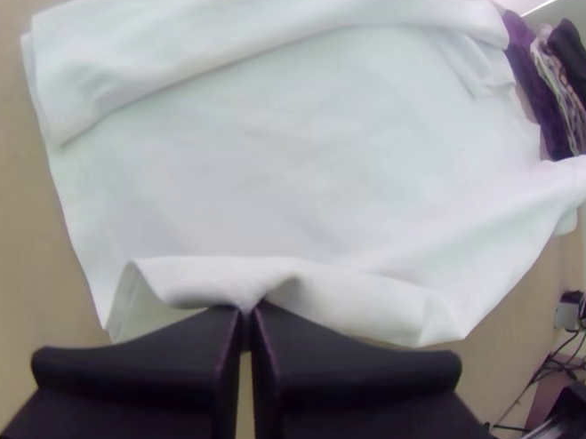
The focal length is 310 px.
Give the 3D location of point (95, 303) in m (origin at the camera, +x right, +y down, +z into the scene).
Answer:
(-0.122, 0.053, 0.158)

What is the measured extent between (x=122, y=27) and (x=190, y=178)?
11.9 centimetres

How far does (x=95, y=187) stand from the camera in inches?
6.39

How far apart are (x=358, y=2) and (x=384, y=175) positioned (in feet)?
0.523

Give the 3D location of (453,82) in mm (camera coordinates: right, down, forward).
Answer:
(197, -160, 303)

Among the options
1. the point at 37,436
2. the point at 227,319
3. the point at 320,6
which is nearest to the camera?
the point at 37,436

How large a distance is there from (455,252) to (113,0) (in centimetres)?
34.0

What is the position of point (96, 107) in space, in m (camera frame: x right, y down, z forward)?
(-0.123, -0.074, 0.158)

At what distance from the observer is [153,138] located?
0.178 meters

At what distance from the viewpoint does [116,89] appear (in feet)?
0.522

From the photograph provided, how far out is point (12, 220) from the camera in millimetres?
139

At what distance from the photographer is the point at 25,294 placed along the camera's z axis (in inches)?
5.48

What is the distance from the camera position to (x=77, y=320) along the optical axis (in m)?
0.153

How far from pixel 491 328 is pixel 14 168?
50.4 centimetres

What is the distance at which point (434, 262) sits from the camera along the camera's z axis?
0.228 metres

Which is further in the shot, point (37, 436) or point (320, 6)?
point (320, 6)

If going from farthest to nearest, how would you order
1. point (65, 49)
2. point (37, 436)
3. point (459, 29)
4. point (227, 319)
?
1. point (459, 29)
2. point (65, 49)
3. point (227, 319)
4. point (37, 436)

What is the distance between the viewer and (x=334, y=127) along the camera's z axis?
0.229 metres

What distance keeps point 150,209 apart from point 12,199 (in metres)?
0.102

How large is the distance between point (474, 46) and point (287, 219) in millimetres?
340

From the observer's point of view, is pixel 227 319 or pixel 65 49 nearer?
pixel 227 319

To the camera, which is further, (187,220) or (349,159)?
(349,159)

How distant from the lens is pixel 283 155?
211mm
